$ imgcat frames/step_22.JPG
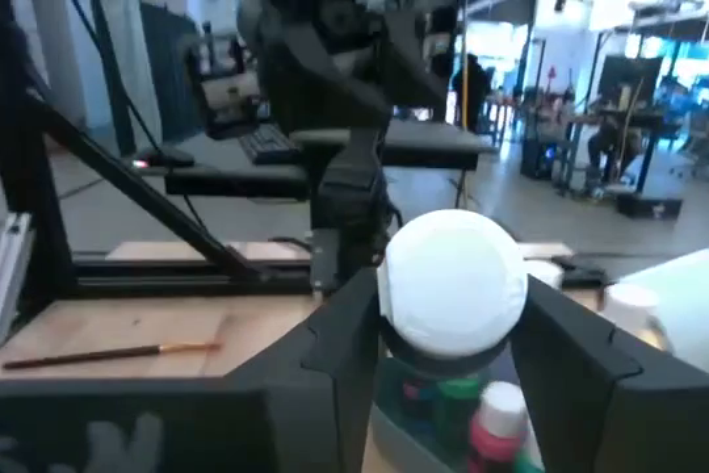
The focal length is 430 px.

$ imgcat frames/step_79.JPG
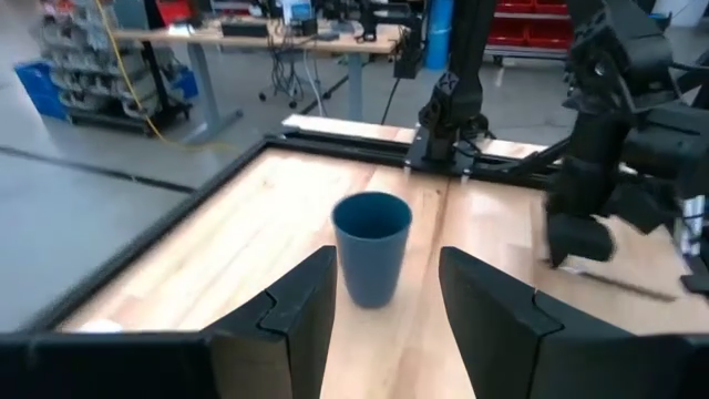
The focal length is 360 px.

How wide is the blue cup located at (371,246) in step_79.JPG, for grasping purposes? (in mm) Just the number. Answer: 73
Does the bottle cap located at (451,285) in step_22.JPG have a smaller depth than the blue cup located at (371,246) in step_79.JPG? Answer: yep
